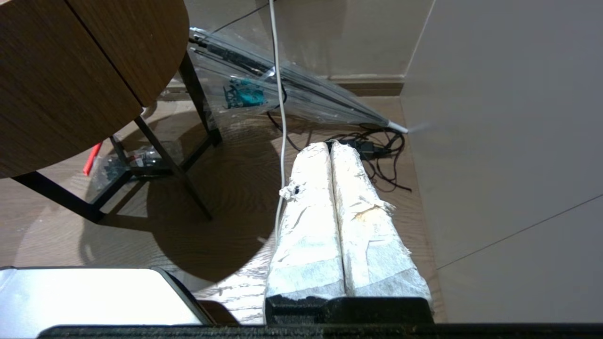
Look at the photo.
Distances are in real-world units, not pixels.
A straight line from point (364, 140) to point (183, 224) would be 20.7 inches long.
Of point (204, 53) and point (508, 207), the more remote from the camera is point (204, 53).
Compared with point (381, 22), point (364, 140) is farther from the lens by 4.9 inches.
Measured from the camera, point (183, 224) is 30.7 inches away.
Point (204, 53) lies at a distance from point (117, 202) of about 18.2 inches.
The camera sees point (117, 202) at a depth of 31.9 inches.
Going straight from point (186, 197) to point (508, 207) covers 28.4 inches.
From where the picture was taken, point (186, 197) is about 32.2 inches away.
